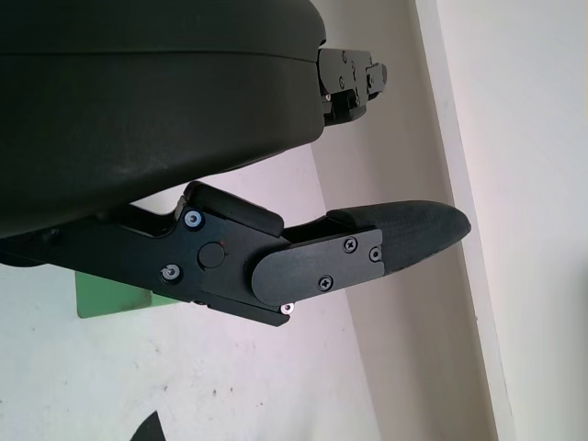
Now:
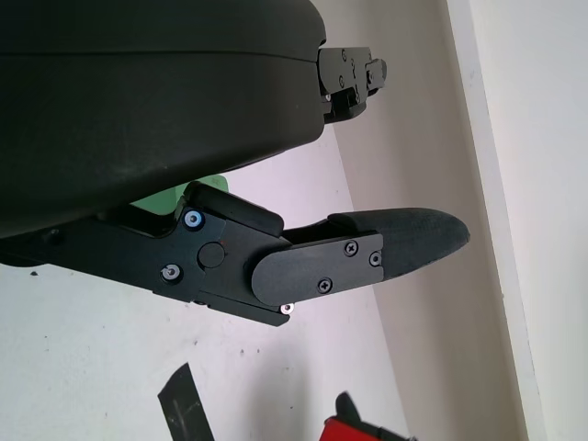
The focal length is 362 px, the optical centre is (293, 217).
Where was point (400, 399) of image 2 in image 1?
[377, 421]
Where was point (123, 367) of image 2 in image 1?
[86, 424]
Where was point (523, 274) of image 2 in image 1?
[495, 297]
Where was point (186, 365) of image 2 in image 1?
[154, 413]
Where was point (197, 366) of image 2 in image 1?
[166, 413]
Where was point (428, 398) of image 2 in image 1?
[405, 420]
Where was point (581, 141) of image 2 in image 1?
[547, 170]
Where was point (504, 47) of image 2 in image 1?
[475, 80]
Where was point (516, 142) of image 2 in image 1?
[488, 170]
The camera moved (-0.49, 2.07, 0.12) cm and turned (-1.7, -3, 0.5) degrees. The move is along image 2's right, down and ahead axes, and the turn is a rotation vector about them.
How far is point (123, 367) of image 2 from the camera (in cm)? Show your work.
Same point in image 1: (86, 424)
Lens distortion: small
Without the rotation = (86, 424) rotated by (1.7, 3, -0.5) degrees = (115, 406)
Disparity in y = 406 - 367 = 39 px
Pixels from centre = 406 - 217 = 189 px
Depth = (focal length × move down - pixels from centre × move ahead) / disparity = (362 × 2.07 - 189 × 0.12) / 39 = (749.34 - 22.68) / 39 = 726.66 / 39 = 18.6 cm
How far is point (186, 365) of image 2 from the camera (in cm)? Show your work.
Same point in image 1: (154, 413)
Lens distortion: small
Without the rotation = (154, 413) rotated by (1.7, 3, -0.5) degrees = (179, 397)
Disparity in y = 397 - 365 = 32 px
Pixels from centre = 397 - 217 = 180 px
Depth = (focal length × move down - pixels from centre × move ahead) / disparity = (362 × 2.07 - 180 × 0.12) / 32 = (749.34 - 21.6) / 32 = 727.74 / 32 = 22.7 cm
